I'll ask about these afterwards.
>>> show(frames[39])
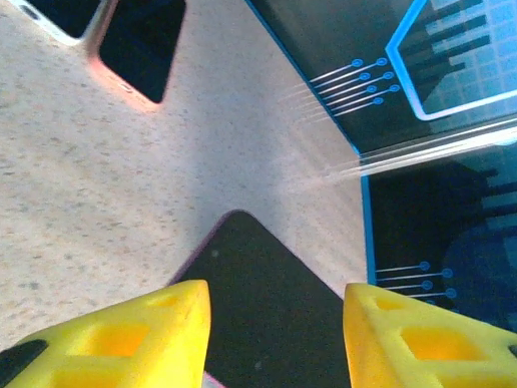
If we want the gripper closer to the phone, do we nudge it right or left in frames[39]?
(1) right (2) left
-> 2
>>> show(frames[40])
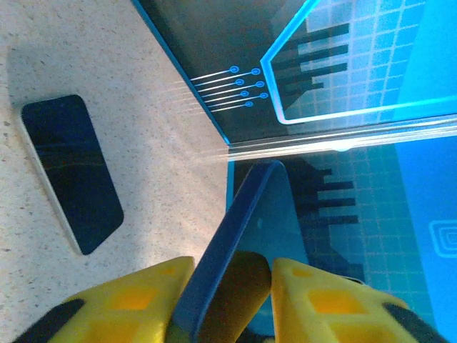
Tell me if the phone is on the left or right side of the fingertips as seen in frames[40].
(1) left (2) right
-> 1
